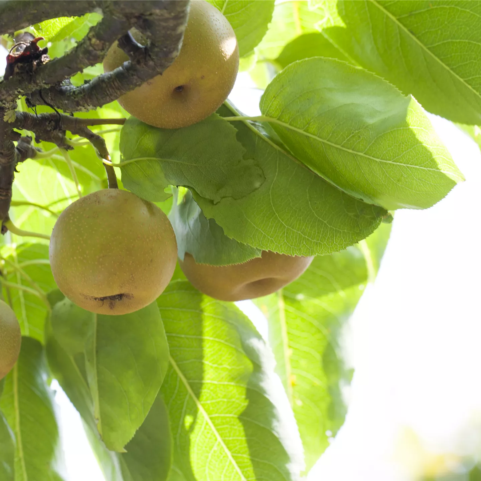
1. What is the distance between the camera and the russet pear @ (245, 275)?
476 mm.
2. What is the distance between the camera and the leaf stem @ (71, 170)?
468 mm.
3. What is the distance between the camera and the leaf midrib @ (350, 150)?
398 mm.
4. What is the distance between the camera and the surface at (108, 394)?
448 mm.
